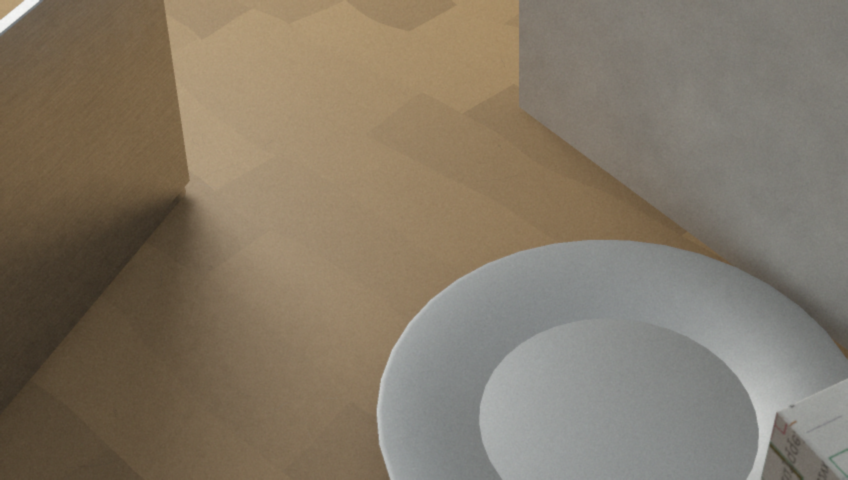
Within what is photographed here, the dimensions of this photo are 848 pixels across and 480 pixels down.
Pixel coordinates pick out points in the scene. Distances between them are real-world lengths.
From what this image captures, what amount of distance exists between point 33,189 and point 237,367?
0.153 meters

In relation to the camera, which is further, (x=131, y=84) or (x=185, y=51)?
(x=185, y=51)

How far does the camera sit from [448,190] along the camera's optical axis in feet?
2.558

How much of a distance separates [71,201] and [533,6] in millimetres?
331

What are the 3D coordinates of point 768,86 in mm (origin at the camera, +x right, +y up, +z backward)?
(186, 83, -619)

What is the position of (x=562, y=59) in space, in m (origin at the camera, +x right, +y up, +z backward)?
(0.094, 0.122, -0.774)

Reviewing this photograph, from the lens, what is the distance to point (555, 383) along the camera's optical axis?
64.1 cm

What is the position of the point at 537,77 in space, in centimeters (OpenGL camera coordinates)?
(8.0, 11.5, -81.0)

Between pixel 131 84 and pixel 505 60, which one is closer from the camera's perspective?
pixel 131 84

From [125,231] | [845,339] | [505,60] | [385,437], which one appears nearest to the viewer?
[385,437]

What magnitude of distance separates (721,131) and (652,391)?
158 millimetres

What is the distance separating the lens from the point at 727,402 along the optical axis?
625 mm

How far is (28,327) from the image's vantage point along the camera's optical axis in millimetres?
651

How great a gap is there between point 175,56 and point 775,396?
1.796ft

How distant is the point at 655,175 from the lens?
740mm

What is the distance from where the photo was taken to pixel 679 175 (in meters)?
0.718

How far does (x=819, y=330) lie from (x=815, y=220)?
63mm

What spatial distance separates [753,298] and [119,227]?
38.7 centimetres

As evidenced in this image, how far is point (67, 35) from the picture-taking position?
0.608m

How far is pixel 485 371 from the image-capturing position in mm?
649

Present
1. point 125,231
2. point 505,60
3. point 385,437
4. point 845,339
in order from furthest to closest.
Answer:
point 505,60 → point 125,231 → point 845,339 → point 385,437

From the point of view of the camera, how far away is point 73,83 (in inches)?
24.61
